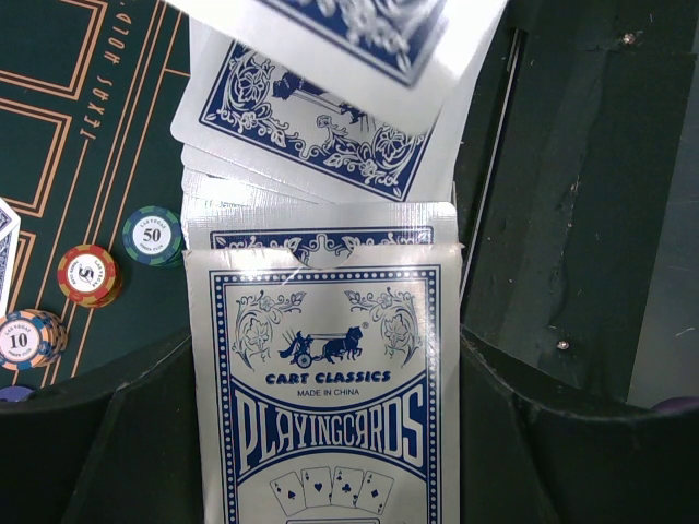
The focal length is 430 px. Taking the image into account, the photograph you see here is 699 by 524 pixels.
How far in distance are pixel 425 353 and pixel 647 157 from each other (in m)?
0.33

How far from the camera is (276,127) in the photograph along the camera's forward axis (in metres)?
0.10

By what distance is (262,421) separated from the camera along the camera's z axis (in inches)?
3.98

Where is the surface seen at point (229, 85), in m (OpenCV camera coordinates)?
(-0.028, -0.043, 0.101)

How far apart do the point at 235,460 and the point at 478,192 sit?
0.29 m

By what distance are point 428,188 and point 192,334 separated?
6.6cm

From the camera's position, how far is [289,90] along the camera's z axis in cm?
10.2

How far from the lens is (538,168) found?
0.33m

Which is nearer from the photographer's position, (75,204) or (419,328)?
(419,328)

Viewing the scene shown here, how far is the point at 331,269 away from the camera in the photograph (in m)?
0.10

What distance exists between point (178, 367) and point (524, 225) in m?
0.29

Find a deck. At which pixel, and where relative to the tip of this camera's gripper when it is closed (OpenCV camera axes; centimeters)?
(328,360), offset (0.1, 0.5, -4.8)

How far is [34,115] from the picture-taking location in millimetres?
318

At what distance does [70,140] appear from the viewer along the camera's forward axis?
31.7 cm

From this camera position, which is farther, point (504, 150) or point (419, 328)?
point (504, 150)

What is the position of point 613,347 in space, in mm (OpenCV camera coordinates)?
(199, 60, 318)

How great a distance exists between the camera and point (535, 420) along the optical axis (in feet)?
0.11
